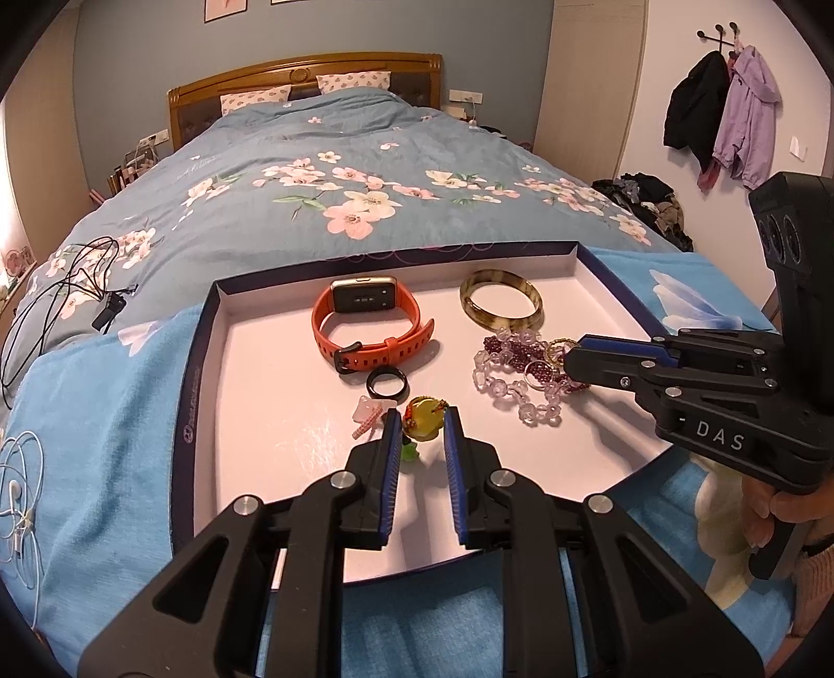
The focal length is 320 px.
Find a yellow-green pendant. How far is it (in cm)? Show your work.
Location: (424, 416)
Edges: (418, 442), (429, 396)
Size in pixels = sqrt((429 - 418)**2 + (442 - 396)**2) = 47 px
True size ~ 1.9 cm
Depth = focal length * true size / size in pixels = 320 * 1.9 / 47 = 12.9 cm
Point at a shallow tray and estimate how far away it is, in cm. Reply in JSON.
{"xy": [206, 376], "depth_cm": 15.5}
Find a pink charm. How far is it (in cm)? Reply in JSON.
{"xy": [365, 412], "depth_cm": 15.8}
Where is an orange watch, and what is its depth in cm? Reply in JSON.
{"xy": [365, 326], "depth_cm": 20.6}
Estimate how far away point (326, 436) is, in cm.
15.1
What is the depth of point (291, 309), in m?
0.211
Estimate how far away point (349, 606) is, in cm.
9.5
